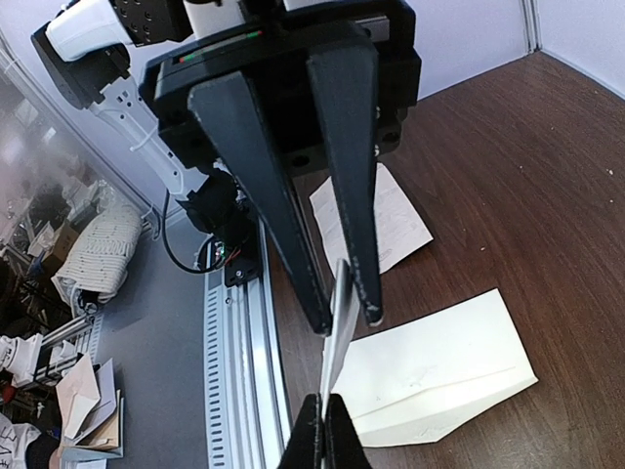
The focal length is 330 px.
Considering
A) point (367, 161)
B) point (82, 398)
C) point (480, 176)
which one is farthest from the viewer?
point (82, 398)

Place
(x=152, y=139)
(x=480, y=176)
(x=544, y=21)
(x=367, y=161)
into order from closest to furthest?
1. (x=367, y=161)
2. (x=152, y=139)
3. (x=480, y=176)
4. (x=544, y=21)

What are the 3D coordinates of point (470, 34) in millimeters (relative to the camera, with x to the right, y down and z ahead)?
(334, -431, 581)

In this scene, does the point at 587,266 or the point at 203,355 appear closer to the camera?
the point at 587,266

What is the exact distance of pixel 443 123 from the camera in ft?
1.767

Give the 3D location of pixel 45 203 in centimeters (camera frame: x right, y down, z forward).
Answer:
(-307.1, -32.4, 286.1)

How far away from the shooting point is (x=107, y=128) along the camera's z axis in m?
0.574

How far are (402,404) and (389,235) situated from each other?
21.4 centimetres

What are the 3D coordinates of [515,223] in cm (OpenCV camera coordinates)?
(25.2, -1.2, 37.0)

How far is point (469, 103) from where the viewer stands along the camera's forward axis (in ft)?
1.786

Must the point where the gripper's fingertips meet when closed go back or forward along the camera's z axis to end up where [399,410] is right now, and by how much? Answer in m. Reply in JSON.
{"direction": "forward", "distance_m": 0.212}

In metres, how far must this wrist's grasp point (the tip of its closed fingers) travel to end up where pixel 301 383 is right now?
0.308

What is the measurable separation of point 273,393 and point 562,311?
35.0 cm

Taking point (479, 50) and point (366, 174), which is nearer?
point (366, 174)

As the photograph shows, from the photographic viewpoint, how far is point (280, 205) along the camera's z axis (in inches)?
3.34

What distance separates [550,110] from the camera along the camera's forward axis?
0.446 metres

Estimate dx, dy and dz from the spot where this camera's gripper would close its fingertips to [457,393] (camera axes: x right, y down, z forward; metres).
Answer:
(0.141, 0.108, 0.197)

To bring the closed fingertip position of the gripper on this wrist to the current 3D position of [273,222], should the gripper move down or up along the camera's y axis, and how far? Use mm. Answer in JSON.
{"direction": "up", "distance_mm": 57}

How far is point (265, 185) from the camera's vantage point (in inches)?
3.34

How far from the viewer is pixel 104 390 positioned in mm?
475

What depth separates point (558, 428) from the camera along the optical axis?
218mm

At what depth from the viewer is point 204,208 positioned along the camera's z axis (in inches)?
18.33

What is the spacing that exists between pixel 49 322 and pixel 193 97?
10.255 ft

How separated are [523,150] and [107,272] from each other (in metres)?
0.826

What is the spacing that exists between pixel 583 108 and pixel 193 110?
0.619 meters

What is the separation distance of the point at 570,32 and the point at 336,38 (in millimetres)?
727

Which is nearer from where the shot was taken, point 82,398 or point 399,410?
point 399,410
